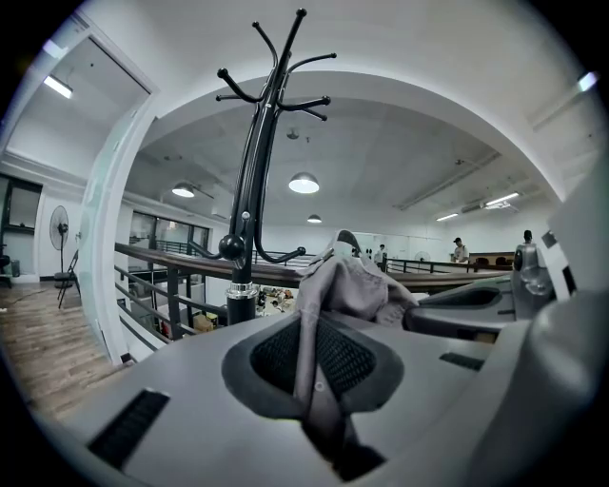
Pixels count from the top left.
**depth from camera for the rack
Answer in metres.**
0.22 m

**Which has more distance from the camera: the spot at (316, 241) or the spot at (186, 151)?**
the spot at (316, 241)

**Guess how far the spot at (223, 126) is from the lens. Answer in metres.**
2.01 m

